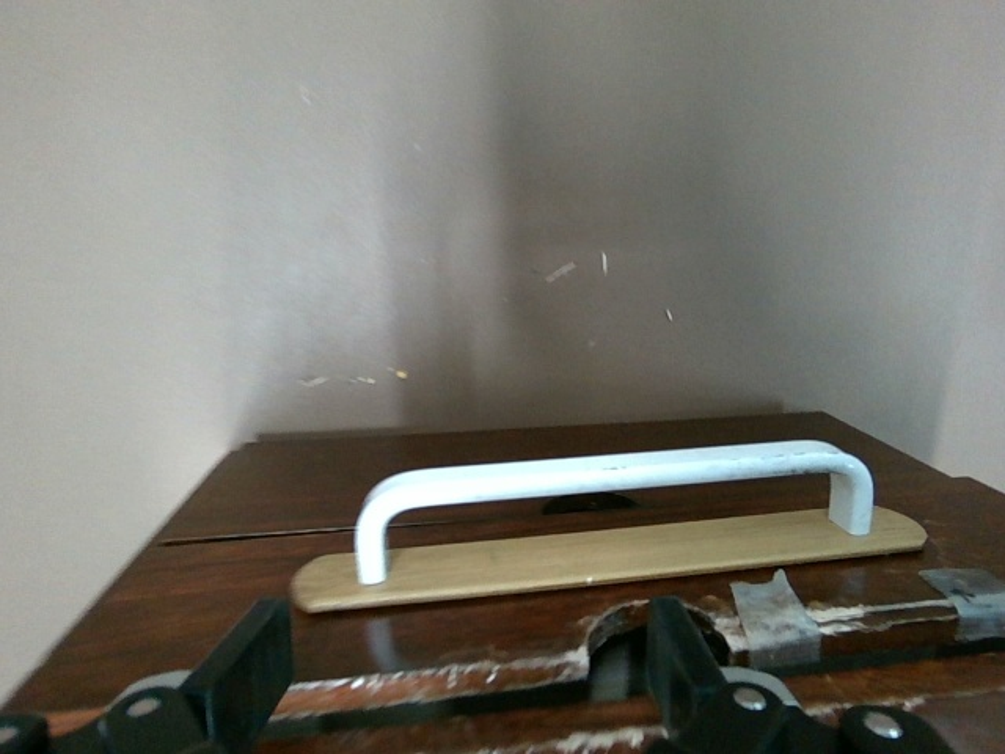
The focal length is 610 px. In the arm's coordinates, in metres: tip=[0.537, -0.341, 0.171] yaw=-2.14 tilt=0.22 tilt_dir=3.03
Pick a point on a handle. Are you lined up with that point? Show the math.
Handle: at (487, 483)
Spot straight below the gripper: (466, 571)
Offset right in the image ≈ 0.008 m
Offset up in the image ≈ 0.026 m
Image right, in the arm's axes = (cos(yaw), sin(yaw)) = (cos(-2.14), sin(-2.14)) = (-0.539, -0.842)
Image up, in the arm's axes = (-sin(yaw), cos(yaw)) = (0.842, -0.539)
Move = offset right × image right + offset up × image up = 0.008 × (-0.539, -0.842) + 0.026 × (0.842, -0.539) = (0.018, -0.021) m
Goal = tip + move = (0.537, -0.341) + (0.018, -0.021) = (0.555, -0.362) m
Distance to move = √(0.018² + (-0.021)²) = 0.028 m
Lined up (within 0.02 m)? 0.028 ≥ 0.02, so no
